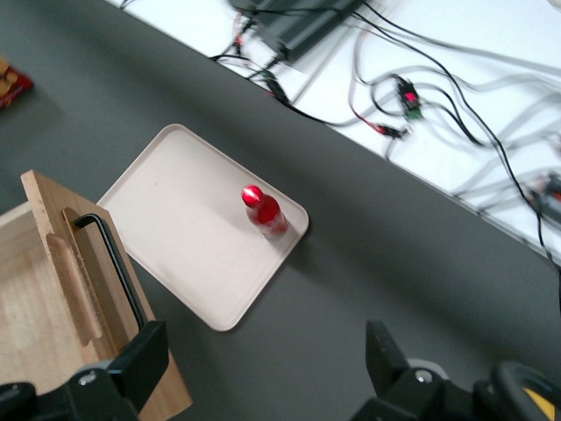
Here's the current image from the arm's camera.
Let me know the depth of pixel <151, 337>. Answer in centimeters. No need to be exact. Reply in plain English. About 12 centimeters from the camera.
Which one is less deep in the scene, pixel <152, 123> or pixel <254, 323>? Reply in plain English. It looks like pixel <254, 323> is nearer.
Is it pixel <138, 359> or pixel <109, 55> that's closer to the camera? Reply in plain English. Looks like pixel <138, 359>.
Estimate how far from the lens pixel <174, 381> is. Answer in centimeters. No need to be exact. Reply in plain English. Roughly 36 centimeters from the viewpoint.
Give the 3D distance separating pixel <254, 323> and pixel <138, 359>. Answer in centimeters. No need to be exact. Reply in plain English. I get 51 centimeters.
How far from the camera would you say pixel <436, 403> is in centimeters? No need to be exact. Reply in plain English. 8 centimeters.
